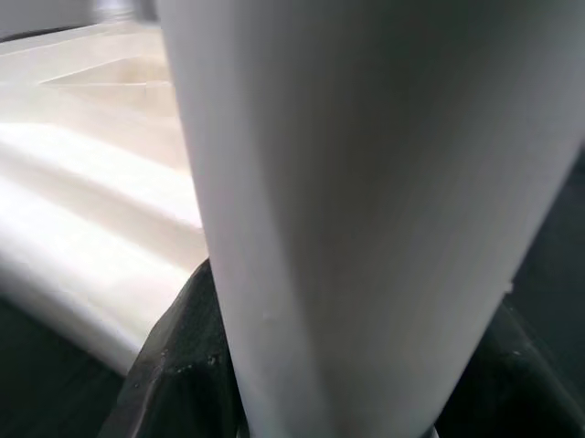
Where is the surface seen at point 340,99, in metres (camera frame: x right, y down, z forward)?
(0.006, -0.013, 0.044)

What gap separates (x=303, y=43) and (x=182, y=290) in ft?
0.153

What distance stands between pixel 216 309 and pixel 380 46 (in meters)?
0.046

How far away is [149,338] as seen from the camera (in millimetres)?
61

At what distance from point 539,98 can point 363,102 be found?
0.074 ft

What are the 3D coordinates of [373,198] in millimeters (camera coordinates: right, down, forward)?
(10, -2, 49)

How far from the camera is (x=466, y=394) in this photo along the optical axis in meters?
0.058

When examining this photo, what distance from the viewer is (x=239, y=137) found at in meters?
0.051

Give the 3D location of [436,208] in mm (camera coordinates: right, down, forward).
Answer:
(19, -1, 50)

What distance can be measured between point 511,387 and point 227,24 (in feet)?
0.212

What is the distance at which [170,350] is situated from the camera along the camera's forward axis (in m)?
0.057

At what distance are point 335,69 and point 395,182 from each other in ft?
0.052

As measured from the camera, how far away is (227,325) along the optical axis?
0.198ft

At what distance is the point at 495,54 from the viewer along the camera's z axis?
0.042 metres

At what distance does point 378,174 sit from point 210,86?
0.026 metres

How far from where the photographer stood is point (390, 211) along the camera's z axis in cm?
4.9

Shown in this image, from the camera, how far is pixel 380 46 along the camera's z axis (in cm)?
4.1

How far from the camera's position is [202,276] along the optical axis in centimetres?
6.8
